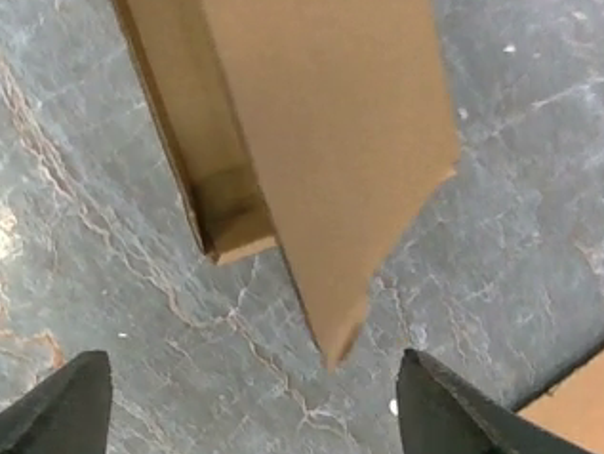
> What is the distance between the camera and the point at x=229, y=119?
roughly 0.238 meters
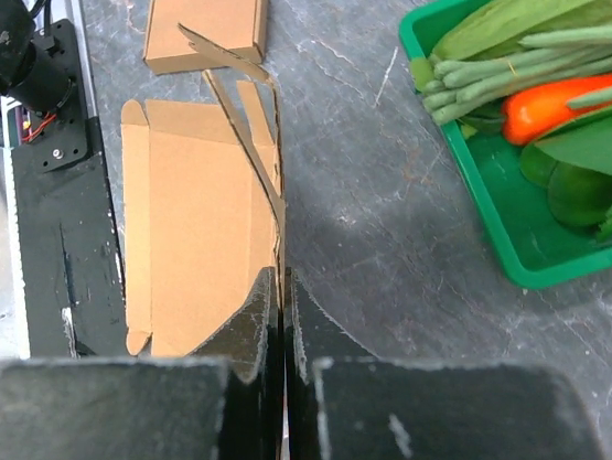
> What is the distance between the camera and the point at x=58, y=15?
roughly 0.532 meters
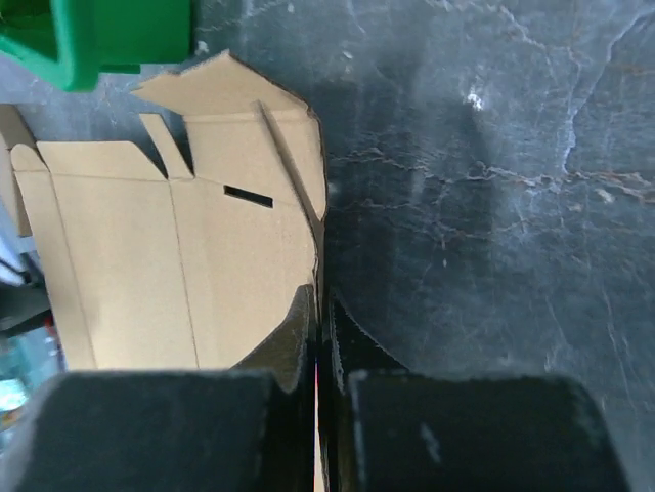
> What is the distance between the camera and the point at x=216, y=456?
roughly 0.030 meters
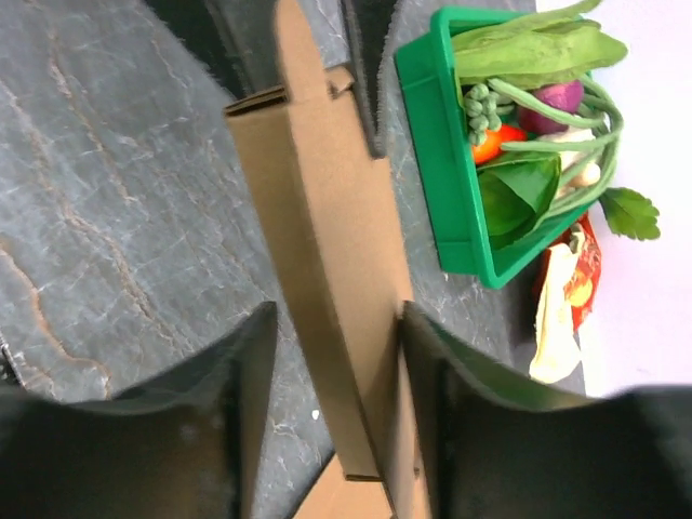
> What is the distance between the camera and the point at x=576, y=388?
roughly 0.726 meters
